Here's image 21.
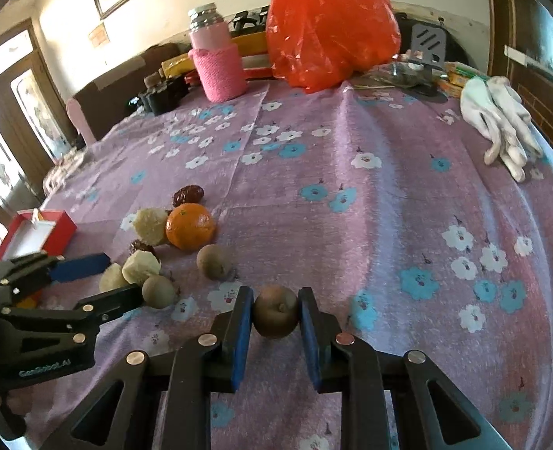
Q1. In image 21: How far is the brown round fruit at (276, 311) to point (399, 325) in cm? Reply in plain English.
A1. The vector from the brown round fruit at (276, 311) to point (399, 325) has a length of 7 cm.

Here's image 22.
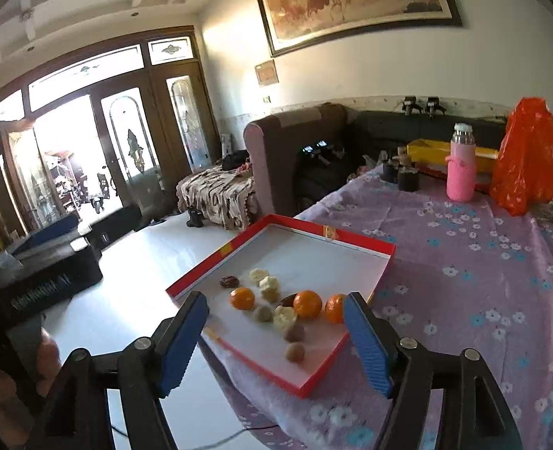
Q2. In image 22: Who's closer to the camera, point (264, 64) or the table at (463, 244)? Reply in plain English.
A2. Between point (264, 64) and the table at (463, 244), the one more in the foreground is the table at (463, 244).

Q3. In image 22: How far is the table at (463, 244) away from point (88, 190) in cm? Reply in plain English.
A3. The vector from the table at (463, 244) to point (88, 190) has a length of 350 cm.

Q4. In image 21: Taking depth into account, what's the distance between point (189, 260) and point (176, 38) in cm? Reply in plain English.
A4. The segment joining point (189, 260) and point (176, 38) has a length of 209 cm.

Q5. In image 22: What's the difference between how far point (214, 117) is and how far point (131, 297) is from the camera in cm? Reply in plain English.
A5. With point (131, 297) set to zero depth, point (214, 117) sits at 171 cm.

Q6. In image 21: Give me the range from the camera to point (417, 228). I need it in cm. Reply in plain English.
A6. The image puts point (417, 228) at a depth of 15 cm.

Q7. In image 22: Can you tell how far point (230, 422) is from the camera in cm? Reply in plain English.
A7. The depth of point (230, 422) is 74 cm.

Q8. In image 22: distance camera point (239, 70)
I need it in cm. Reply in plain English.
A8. Seen from the camera, point (239, 70) lies at a depth of 258 cm.

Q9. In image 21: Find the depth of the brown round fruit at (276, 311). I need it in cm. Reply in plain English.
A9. The distance between the lens and the brown round fruit at (276, 311) is 10 cm.

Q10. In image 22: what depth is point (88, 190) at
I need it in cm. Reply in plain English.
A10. The distance from the camera to point (88, 190) is 240 cm.

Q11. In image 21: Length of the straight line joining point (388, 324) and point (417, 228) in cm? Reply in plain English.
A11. The segment joining point (388, 324) and point (417, 228) has a length of 7 cm.

